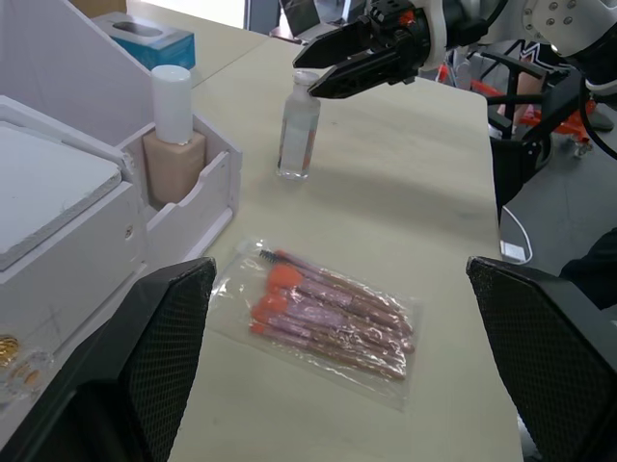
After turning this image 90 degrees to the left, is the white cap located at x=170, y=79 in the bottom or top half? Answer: bottom
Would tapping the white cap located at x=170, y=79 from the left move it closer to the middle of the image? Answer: yes
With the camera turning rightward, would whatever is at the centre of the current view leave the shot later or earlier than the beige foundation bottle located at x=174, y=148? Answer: later
